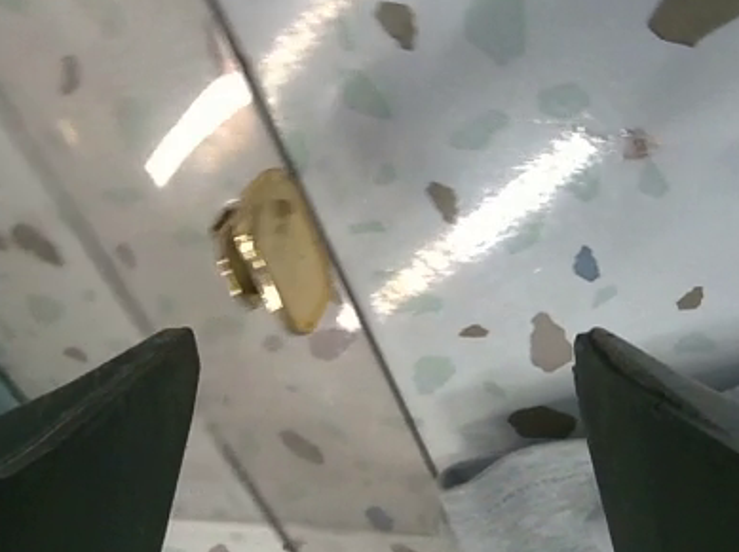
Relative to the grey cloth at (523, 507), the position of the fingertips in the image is higher.
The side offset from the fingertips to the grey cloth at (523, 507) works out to 4.1 cm right.
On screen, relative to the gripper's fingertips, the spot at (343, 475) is lower.
